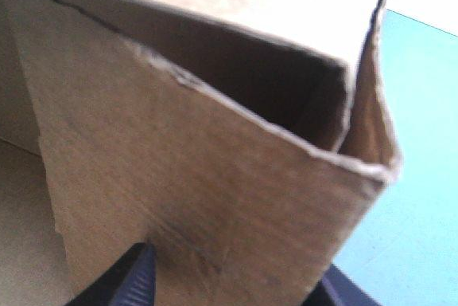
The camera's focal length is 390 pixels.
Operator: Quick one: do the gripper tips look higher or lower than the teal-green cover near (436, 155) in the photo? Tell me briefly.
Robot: The gripper tips are lower in the photo.
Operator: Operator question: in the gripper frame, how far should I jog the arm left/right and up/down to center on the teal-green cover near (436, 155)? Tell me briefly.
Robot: Move 176 mm right and 33 mm down.
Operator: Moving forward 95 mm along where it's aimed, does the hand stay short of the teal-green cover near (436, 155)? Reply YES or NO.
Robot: YES.
